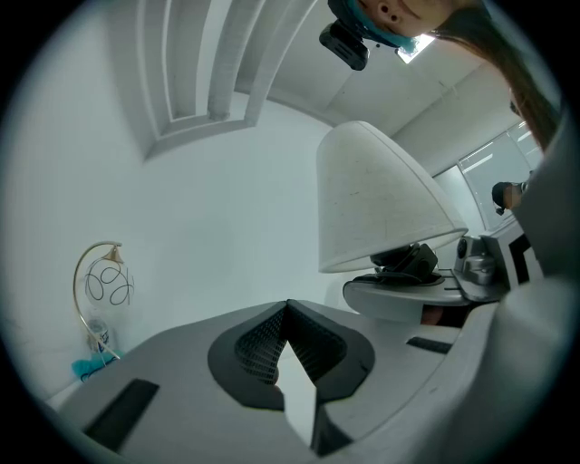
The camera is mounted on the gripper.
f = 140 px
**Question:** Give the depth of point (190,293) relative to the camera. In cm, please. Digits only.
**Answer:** 38.4

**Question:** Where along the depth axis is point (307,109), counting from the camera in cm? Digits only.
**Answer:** 142.6

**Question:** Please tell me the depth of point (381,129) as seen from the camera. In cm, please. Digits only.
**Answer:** 210.8

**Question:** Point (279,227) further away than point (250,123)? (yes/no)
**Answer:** no

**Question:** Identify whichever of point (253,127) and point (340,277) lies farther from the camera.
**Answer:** point (253,127)

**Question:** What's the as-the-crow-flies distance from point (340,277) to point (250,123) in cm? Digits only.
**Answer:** 106.1

